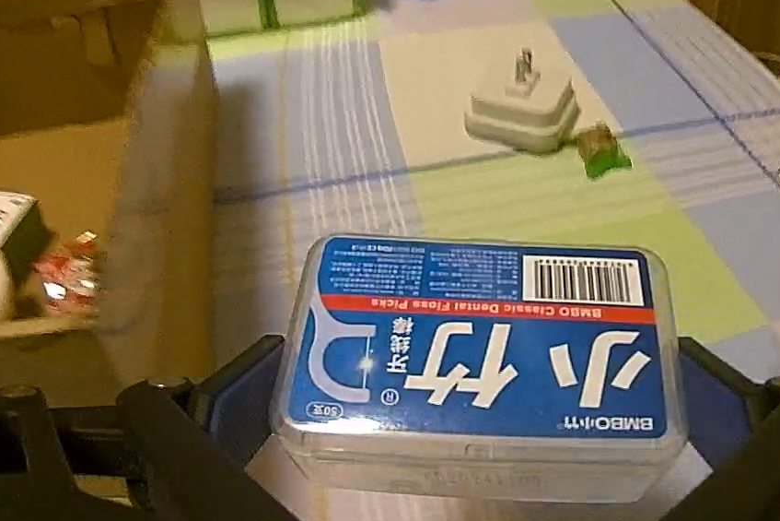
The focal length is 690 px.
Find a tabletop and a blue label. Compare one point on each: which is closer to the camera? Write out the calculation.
Tabletop: pixel (683, 75), depth ~ 51.8 cm
Blue label: pixel (481, 342), depth ~ 13.5 cm
Comparison: 13.5 < 51.8
Answer: blue label
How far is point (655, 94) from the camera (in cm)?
49.5
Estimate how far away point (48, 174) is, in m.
0.403
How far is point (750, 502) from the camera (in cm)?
6.6
